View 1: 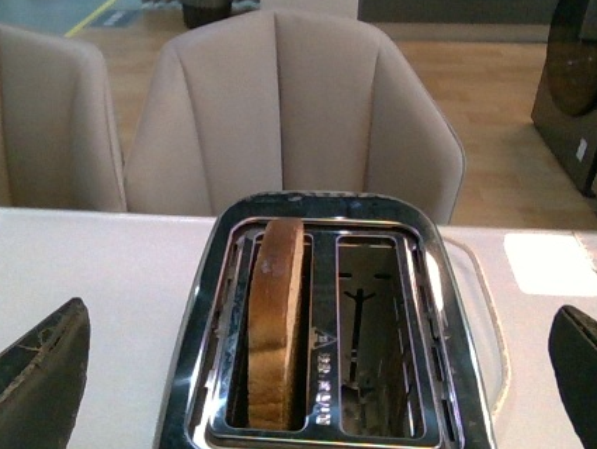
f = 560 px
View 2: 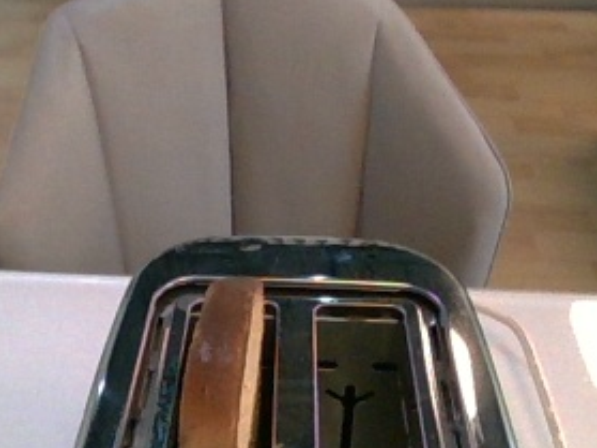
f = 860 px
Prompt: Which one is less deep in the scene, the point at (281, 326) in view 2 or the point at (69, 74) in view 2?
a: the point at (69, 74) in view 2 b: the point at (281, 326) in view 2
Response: b

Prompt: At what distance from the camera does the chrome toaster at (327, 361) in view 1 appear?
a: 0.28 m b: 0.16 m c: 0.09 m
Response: a

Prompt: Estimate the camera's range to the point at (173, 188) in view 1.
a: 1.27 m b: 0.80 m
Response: b

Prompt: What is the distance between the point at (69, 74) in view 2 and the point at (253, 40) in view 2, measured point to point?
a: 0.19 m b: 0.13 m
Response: a

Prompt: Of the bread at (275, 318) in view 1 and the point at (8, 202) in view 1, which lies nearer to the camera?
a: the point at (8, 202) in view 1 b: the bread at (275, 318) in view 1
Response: b

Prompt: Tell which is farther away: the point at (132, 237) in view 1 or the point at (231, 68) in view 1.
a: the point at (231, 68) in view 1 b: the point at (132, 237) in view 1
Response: a

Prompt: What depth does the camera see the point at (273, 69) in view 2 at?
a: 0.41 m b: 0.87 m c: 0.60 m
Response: b

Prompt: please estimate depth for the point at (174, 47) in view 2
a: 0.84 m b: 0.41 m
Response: a

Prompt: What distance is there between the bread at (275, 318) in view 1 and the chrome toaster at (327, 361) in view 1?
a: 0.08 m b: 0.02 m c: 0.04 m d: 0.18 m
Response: c

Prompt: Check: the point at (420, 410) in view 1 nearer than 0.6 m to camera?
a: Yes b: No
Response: a

